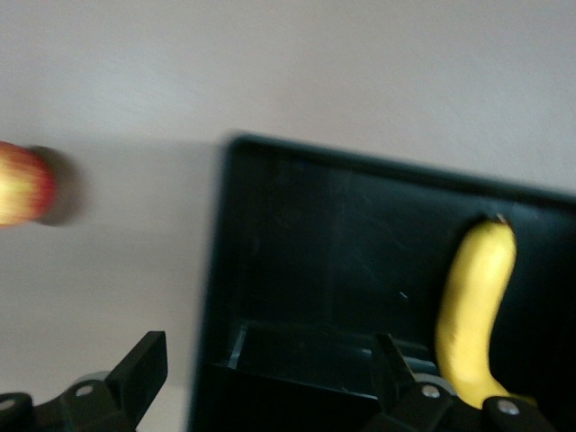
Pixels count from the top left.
Distance from the jaw tips to the banana along the approach axis?
A) 47 mm B) 72 mm C) 111 mm
Answer:
C
Robot self-check: advance 250 mm in gripper direction; still short of the apple?
A) No B) Yes
Answer:
A
If I wanted my jaws lined up with the banana, how far would I slide sideways?
A) right by 161 mm B) left by 161 mm
Answer:
A
how far to strafe and how far to raise or lower to aim at the apple
A) right by 202 mm, down by 84 mm B) right by 202 mm, up by 84 mm C) left by 202 mm, up by 84 mm D) left by 202 mm, down by 84 mm
Answer:
C
